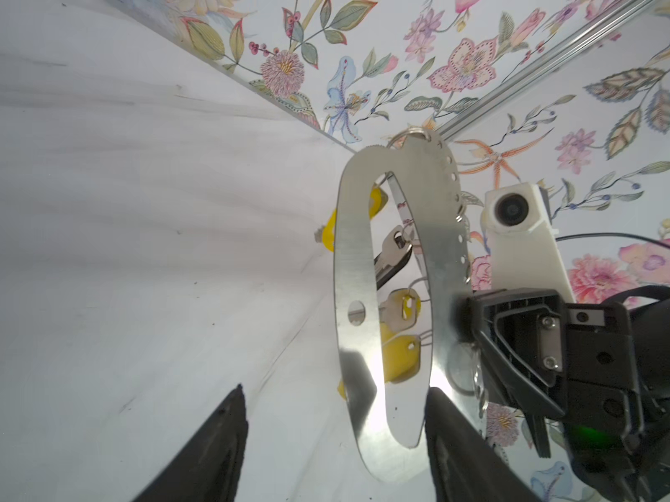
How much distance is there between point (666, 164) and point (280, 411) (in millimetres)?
821

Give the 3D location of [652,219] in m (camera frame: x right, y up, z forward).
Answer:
(0.634, 0.058, 0.558)

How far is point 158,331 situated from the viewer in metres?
0.24

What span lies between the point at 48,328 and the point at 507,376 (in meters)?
0.29

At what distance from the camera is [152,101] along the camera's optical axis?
328 mm

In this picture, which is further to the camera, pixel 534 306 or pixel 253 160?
pixel 253 160

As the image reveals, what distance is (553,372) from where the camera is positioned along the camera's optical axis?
0.15 meters

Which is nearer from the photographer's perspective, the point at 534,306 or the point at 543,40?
the point at 534,306

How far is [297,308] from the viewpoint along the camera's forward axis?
0.38 m

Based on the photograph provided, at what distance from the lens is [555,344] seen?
16.2 centimetres

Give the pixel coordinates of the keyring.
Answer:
(349, 260)

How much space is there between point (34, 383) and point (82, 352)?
0.087 feet

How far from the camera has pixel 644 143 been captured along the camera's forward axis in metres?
0.57

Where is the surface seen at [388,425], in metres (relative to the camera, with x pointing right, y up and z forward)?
(0.020, -0.061, 0.107)

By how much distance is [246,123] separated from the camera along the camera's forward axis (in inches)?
17.57

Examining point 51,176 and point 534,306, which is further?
point 51,176

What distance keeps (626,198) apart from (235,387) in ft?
2.63

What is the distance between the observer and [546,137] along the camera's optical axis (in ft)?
2.22
